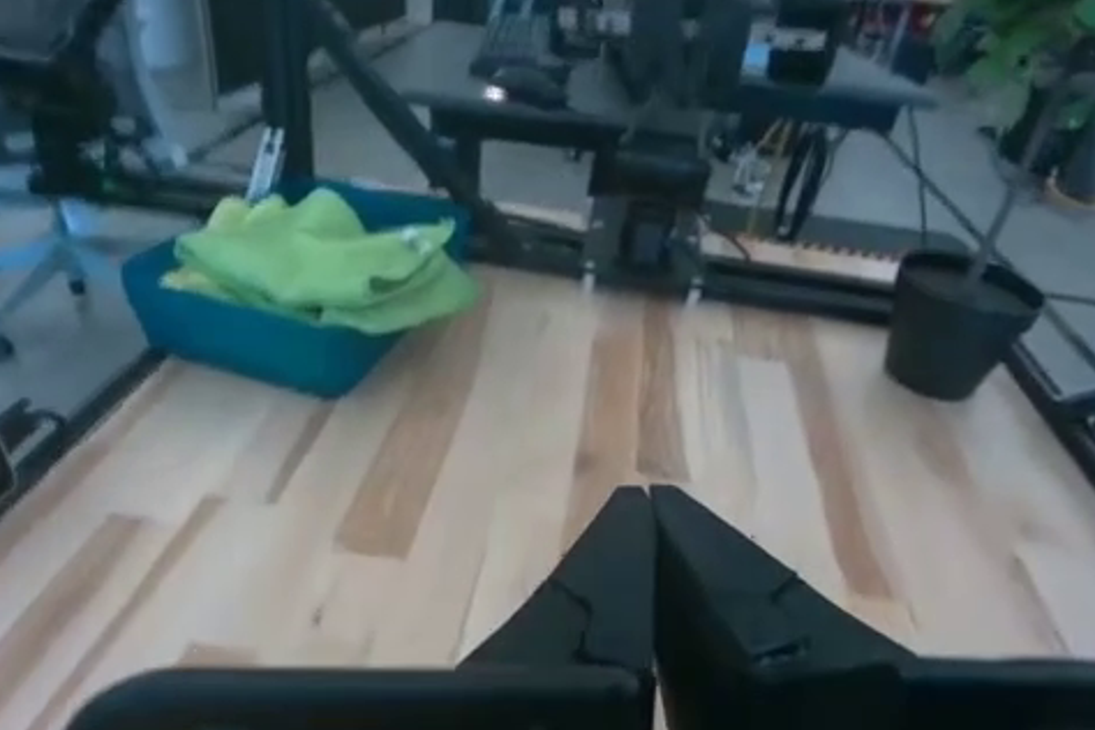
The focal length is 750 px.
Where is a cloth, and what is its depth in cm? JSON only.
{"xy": [285, 257], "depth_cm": 55.7}
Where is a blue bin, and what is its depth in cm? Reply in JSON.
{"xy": [271, 347], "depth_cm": 53.7}
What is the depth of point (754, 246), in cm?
90.1
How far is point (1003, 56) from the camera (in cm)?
51.1
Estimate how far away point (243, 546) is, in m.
0.429
